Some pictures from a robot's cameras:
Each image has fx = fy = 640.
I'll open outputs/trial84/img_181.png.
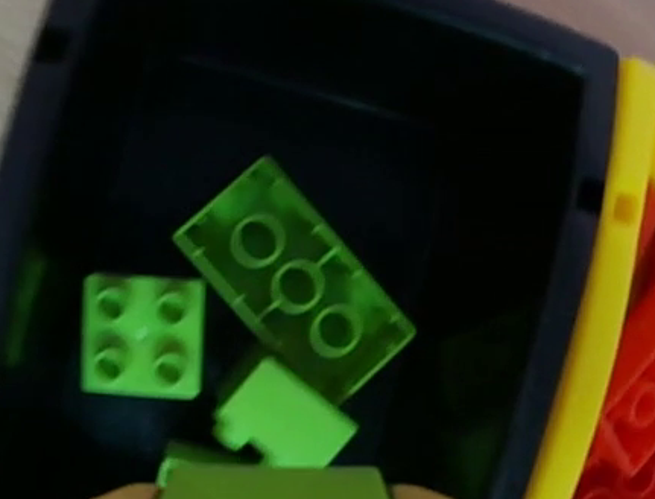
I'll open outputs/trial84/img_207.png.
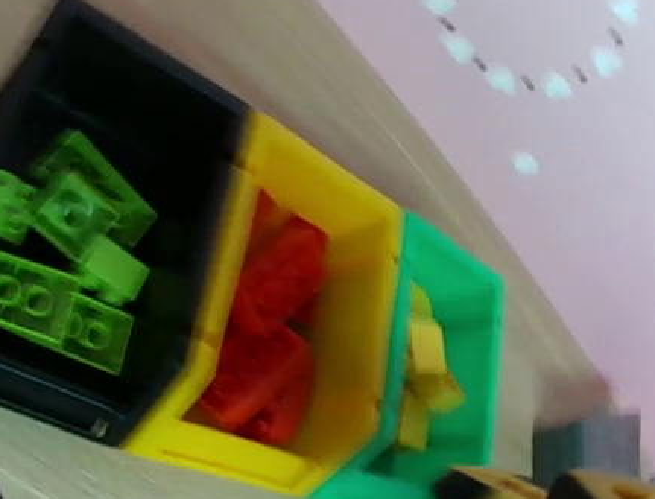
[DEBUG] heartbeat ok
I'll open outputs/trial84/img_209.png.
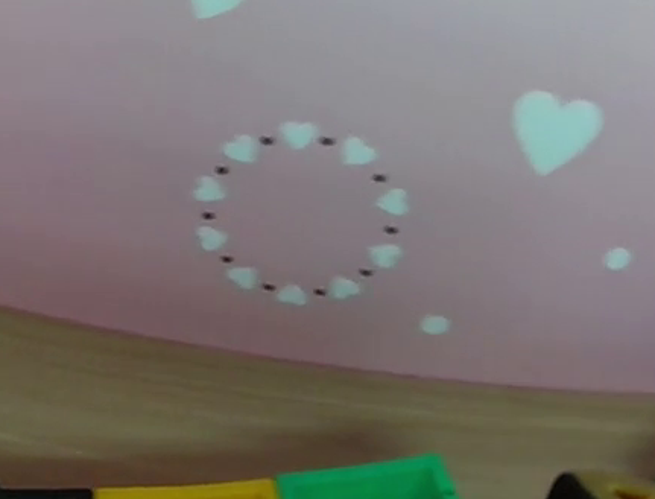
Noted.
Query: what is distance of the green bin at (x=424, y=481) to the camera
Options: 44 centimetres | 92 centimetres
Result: 44 centimetres
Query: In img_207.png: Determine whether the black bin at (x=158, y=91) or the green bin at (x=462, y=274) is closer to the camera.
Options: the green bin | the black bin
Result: the black bin
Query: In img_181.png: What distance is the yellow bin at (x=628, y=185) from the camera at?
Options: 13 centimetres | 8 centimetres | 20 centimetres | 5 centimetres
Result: 13 centimetres
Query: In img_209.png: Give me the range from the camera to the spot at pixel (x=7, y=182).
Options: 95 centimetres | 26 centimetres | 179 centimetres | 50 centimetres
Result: 50 centimetres
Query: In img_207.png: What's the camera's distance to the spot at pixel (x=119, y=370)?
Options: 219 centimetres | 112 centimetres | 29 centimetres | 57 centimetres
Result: 29 centimetres
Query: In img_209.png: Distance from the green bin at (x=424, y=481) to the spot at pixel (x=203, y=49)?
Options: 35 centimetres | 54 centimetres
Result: 35 centimetres
